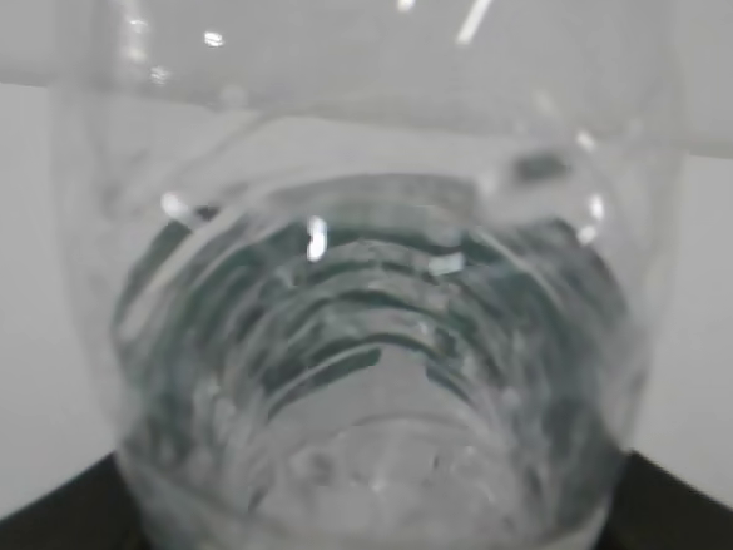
Where along the depth axis is the spot at pixel 450,34, counting from the camera? I need it in centimetres. Tell me briefly. The depth is 34.4 centimetres.
Let me know the depth of the spot at pixel 728,347. I need it in centimetres. Tell me briefly. Depth: 23.6 centimetres.
What's the distance from my viewpoint to the spot at pixel 652,322? I need it in centimetres. Tell me briefly. It's roughly 24.7 centimetres from the lens.
If you stretched a string from the spot at pixel 728,347 straight to the spot at pixel 415,130, how long would it be? I need it in centimetres. Tell me briefly. Approximately 21.4 centimetres.
Is it the spot at pixel 35,82 or the spot at pixel 558,64 that's farther from the camera? Tell me briefly. The more distant is the spot at pixel 35,82.
Quick check: how far is the spot at pixel 652,322 from the spot at pixel 450,34? I need it in centimetres. Tell me briefly. Close to 19.5 centimetres.
In three-dimensional space, how far apart are the spot at pixel 221,109 and the spot at pixel 558,64? I need it in centimetres. Tell me briefly. About 21.0 centimetres apart.
Give me the depth of the spot at pixel 221,109. I need it in centimetres. Tell me briefly. Approximately 39.5 centimetres.
